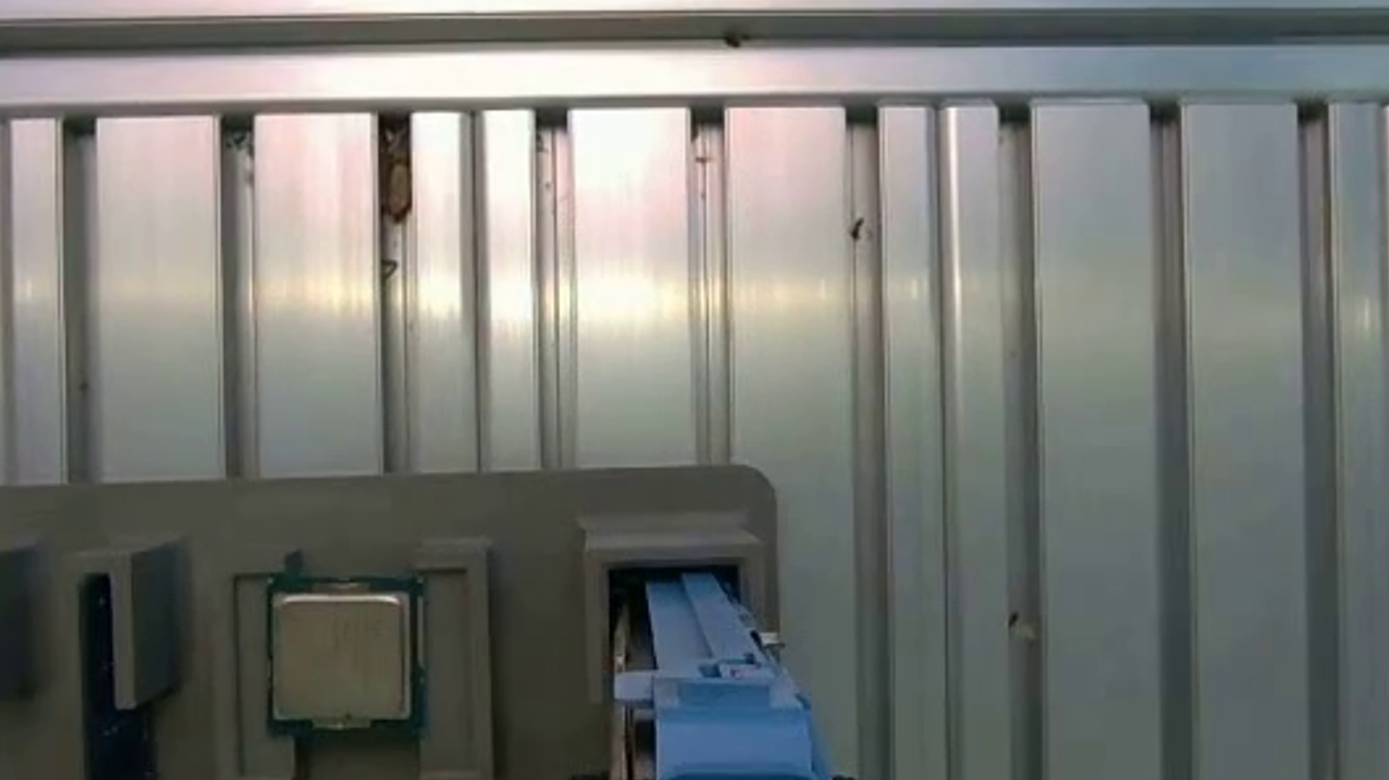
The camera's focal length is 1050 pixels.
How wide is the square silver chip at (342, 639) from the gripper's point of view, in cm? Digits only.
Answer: 3.3
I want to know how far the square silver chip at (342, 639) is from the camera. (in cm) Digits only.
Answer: 24.3
